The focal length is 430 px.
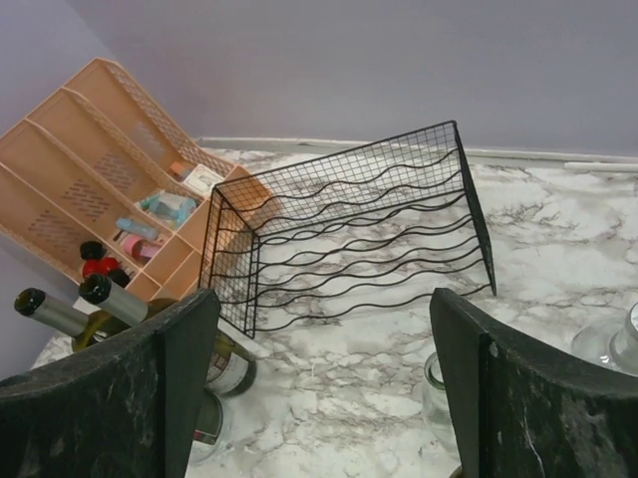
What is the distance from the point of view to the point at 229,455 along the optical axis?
585 millimetres

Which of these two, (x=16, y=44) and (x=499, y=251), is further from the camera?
(x=16, y=44)

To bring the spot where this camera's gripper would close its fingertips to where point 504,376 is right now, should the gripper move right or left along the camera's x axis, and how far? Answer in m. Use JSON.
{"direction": "right", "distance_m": 0.033}

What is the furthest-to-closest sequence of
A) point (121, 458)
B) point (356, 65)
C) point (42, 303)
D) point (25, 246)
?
point (25, 246) → point (356, 65) → point (42, 303) → point (121, 458)

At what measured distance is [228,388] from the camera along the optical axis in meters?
0.605

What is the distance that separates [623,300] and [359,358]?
1.132ft

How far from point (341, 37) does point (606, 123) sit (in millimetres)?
407

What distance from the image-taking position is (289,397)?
601 mm

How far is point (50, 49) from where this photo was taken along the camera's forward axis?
0.803 metres

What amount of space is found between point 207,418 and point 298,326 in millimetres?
180

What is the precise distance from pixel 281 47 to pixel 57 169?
18.08 inches

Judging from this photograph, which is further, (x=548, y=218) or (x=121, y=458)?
(x=548, y=218)

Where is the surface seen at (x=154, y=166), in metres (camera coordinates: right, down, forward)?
(-0.320, -0.141, 0.860)

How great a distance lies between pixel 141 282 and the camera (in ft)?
2.352

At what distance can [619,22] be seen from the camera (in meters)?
0.483

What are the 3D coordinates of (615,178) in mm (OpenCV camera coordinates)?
(435, -89, 608)

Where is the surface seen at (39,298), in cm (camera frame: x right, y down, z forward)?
(-28.3, 6.0, 44.9)

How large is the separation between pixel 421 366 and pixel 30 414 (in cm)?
54.6

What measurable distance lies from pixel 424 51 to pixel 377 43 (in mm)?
71

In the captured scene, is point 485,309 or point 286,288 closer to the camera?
point 485,309

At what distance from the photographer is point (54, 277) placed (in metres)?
0.862

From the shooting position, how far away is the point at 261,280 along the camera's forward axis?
0.730m

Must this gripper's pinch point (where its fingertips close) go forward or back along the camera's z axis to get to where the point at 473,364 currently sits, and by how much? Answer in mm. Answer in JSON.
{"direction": "back", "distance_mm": 49}

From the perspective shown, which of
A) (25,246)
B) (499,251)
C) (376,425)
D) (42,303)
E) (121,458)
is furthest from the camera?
(25,246)

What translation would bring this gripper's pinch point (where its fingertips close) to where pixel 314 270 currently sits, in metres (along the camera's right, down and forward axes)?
(-0.009, 0.031, 0.556)

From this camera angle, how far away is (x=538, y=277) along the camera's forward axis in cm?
56.9

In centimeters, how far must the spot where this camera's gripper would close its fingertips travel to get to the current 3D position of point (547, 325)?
48.7
